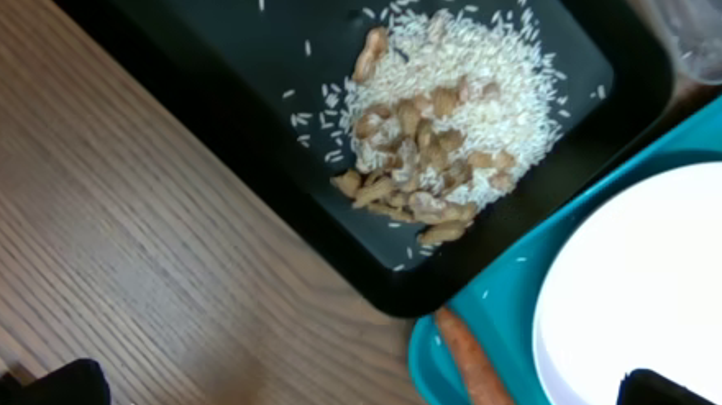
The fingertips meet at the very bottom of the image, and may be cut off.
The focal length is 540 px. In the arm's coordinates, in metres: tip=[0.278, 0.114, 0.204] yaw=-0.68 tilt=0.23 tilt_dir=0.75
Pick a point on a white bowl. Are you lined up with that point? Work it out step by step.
White bowl: pixel (703, 289)
Where the gripper would land: (350, 179)
Gap right in the picture ≈ 0.208 m
Gap up in the picture ≈ -0.065 m
Picture right, in the arm's axes = (cos(yaw), sin(yaw)) = (cos(-0.68), sin(-0.68)) = (0.778, -0.629)
Picture up, in the arm's axes = (-sin(yaw), cos(yaw)) = (0.629, 0.778)
Move = gap right × picture right + gap up × picture up = 0.208 × (0.778, -0.629) + (-0.065) × (0.629, 0.778) = (0.121, -0.181) m
Target = tip + move = (0.278, 0.114) + (0.121, -0.181) = (0.399, -0.067) m
Distance to move = √(0.121² + (-0.181)²) = 0.218 m
Lined up (within 0.02 m)? 0.218 ≥ 0.02, so no
